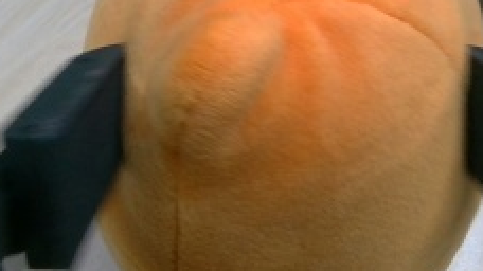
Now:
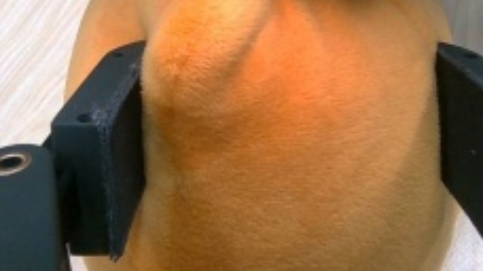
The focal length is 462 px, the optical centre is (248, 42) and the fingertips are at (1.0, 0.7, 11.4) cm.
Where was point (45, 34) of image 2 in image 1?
out of view
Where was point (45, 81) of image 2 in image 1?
[71, 5]
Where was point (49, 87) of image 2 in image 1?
[76, 12]
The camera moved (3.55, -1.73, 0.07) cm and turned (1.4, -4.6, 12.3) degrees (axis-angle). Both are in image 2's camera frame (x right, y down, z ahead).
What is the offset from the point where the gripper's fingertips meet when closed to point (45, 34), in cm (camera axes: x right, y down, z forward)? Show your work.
Same point in image 1: out of view, so can't triangulate
Depth by eye ≈ 27.9 cm
Right of the camera = (x − centre x) × depth ÷ focal length = (45 − 248) × 27.9 ÷ 462 = -12.3 cm
Down from the camera = (y − centre y) × depth ÷ focal length = (34 − 42) × 27.9 ÷ 462 = -0.5 cm
From the fingertips = (right, down, depth) − fingertips = (-12.3, -0.5, 27.9) − (1.0, 0.7, 11.4) = (-13.3, -1.2, 16.5) cm
Between the fingers? no
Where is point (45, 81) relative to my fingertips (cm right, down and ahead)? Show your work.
Same point in image 1: (71, 5)
Lens distortion: small
Corrected for the turn = (71, 5) rotated by (-1.4, 4.6, -12.3) degrees = (110, 51)
Disparity in x = 110 − 45 = 65 px
Pixels from centre = 110 − 248 = -138 px
Depth = (focal length × move right − pixels from centre × move ahead) ÷ disparity = (462 × 3.55 − (-138) × 0.07) ÷ 65 = (1640.1 − (-9.66)) ÷ 65 = 1649.76 ÷ 65 = 25.4 cm
Right of the camera = (x − centre x) × depth ÷ focal length = (45 − 248) × 25.4 ÷ 462 = -11.2 cm
Down from the camera = (y − centre y) × depth ÷ focal length = (81 − 42) × 25.4 ÷ 462 = 2.1 cm
From the fingertips = (right, down, depth) − fingertips = (-11.2, 2.1, 25.4) − (1.0, 0.7, 11.4) = (-12.2, 1.4, 14.0) cm
Between the fingers? no
